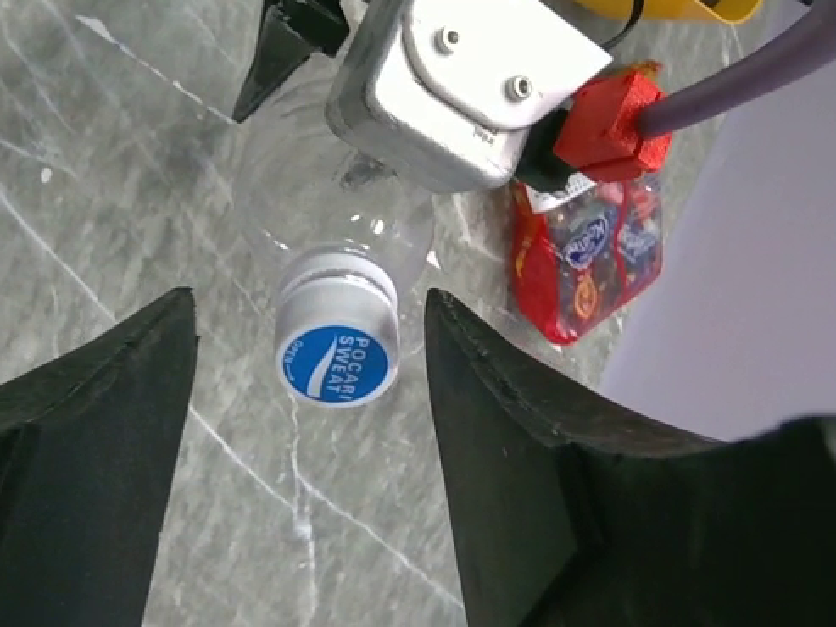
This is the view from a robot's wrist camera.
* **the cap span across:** 2.9 centimeters
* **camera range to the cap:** 15.1 centimeters
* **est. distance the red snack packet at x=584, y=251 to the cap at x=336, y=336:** 44.2 centimeters
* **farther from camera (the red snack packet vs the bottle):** the red snack packet
